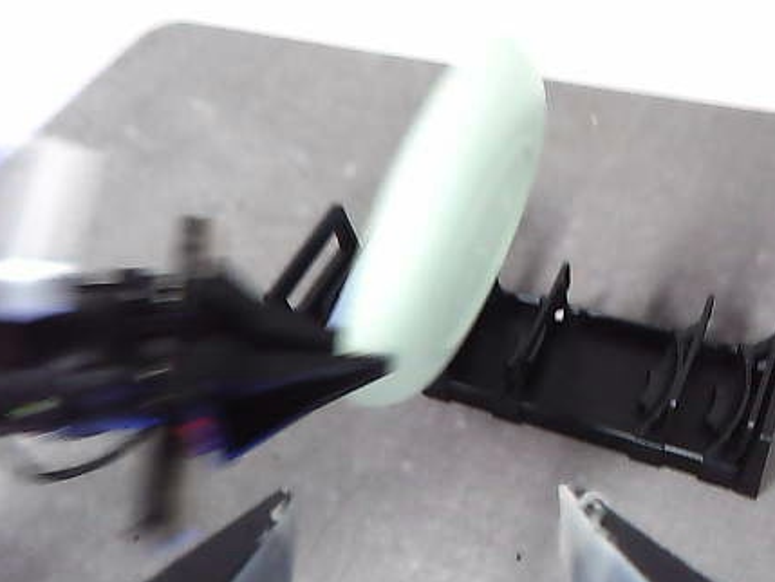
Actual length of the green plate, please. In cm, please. I'd say 21.3cm.
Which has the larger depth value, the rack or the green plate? I'd go with the rack.
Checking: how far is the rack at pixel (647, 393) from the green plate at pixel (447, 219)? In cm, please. Looks like 29.4cm.
